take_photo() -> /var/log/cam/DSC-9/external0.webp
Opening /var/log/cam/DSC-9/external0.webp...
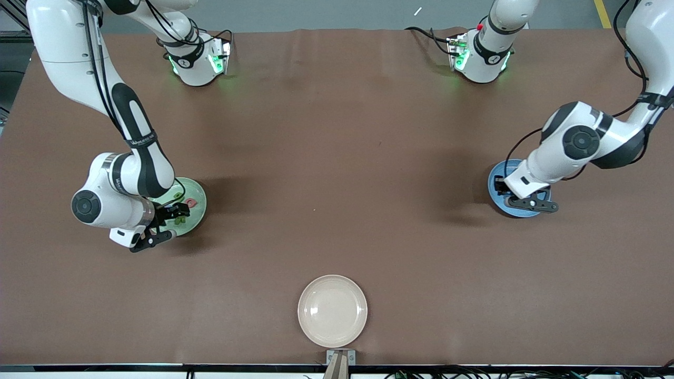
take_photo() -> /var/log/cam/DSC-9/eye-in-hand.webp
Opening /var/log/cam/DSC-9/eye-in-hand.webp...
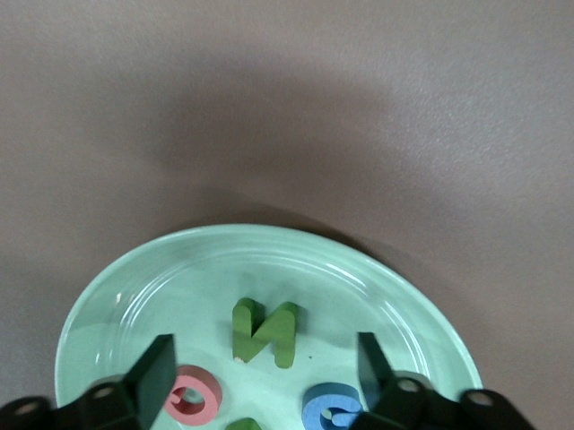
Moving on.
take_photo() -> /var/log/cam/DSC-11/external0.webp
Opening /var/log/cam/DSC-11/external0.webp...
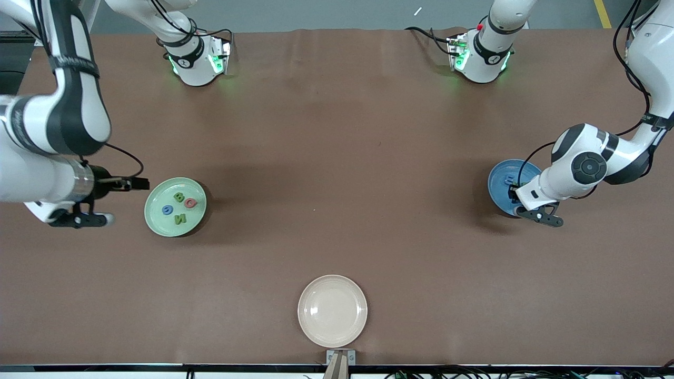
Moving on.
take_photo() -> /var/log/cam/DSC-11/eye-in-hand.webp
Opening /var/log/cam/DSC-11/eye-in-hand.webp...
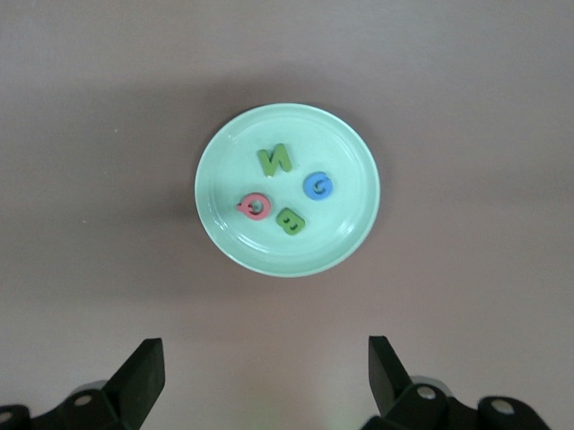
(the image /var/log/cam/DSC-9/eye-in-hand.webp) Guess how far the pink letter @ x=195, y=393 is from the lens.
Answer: ~0.183 m
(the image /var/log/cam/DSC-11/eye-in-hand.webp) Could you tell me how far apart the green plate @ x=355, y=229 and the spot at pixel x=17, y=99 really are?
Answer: ~0.388 m
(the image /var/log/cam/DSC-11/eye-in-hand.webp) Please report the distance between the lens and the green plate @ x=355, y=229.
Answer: ~0.398 m
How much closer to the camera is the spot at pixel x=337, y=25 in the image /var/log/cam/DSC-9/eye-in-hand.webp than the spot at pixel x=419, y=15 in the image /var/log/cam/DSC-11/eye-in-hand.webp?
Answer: 0.194 m
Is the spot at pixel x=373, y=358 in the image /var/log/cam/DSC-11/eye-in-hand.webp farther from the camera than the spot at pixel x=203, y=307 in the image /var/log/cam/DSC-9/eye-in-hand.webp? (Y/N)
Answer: N
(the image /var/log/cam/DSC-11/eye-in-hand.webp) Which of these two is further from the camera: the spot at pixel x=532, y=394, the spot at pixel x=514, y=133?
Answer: The spot at pixel x=532, y=394
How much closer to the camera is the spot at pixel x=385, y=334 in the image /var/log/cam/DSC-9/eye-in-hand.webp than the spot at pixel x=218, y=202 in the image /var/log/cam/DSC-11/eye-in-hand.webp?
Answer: 0.237 m
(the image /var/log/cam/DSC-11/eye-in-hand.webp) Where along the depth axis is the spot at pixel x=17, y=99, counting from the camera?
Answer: ~0.361 m
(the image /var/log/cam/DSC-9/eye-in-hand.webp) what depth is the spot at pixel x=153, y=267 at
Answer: ~0.154 m
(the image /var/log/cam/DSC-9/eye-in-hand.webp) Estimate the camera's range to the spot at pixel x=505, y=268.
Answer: ~0.149 m
